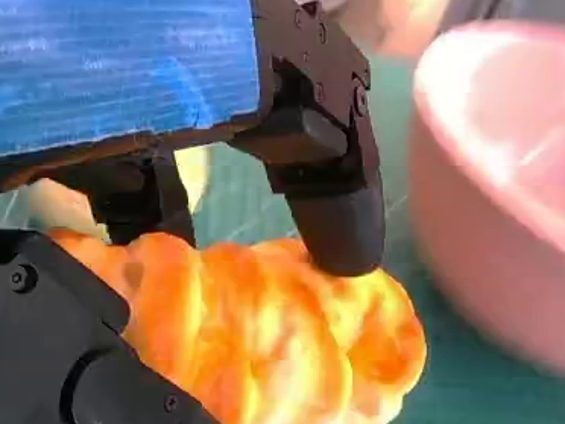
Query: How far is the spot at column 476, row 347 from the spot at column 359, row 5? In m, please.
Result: Just about 2.025 m.
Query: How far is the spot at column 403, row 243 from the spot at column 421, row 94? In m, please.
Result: Just about 0.102 m.
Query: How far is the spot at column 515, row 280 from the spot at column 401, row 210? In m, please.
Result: Just about 0.132 m.
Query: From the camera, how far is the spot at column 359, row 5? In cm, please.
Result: It's about 213.3 cm away.
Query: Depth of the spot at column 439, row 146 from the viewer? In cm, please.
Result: Roughly 22.3 cm.
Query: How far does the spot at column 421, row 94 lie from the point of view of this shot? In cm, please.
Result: The depth is 24.4 cm.
